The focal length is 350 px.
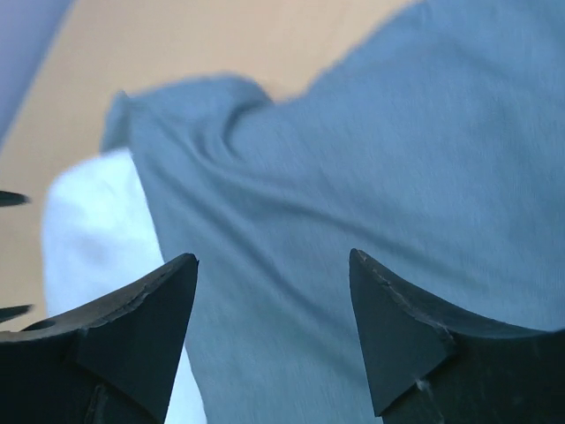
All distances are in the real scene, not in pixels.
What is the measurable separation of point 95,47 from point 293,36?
36.5 centimetres

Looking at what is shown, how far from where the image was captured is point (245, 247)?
329mm

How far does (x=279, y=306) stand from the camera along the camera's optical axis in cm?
30.7

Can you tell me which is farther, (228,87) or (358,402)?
(228,87)

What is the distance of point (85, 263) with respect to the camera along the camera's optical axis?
1.271 feet

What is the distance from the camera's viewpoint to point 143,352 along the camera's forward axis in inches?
3.64

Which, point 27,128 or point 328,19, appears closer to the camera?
point 328,19

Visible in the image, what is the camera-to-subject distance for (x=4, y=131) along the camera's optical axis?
62.8 centimetres

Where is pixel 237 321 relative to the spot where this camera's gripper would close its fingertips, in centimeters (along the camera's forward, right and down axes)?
(16.8, -3.8, 7.8)

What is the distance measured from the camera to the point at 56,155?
563mm

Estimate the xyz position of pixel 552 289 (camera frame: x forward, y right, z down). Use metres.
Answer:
(0.237, 0.184, 0.051)

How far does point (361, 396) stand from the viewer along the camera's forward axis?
0.268 m

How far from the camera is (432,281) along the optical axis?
26.4cm

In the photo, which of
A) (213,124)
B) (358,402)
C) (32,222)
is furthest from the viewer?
(32,222)

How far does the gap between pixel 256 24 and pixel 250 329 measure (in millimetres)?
379

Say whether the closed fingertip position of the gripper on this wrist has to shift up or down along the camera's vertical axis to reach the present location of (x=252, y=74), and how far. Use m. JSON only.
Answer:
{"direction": "up", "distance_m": 0.195}

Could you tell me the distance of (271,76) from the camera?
0.425 m

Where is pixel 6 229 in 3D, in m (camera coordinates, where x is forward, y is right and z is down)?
(0.575, -0.463, 0.024)

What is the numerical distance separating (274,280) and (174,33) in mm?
417

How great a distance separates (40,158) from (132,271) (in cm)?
36.2

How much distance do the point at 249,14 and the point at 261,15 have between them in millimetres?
20

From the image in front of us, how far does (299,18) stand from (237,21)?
0.096 metres

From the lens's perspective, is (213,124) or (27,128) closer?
(213,124)

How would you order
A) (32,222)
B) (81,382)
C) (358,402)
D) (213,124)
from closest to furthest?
(81,382)
(358,402)
(213,124)
(32,222)

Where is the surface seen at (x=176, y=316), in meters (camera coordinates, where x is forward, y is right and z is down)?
(0.120, -0.037, 0.035)

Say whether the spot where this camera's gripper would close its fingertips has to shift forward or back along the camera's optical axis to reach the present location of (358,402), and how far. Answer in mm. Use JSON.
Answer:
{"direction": "forward", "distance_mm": 118}

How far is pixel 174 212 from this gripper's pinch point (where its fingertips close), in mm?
236
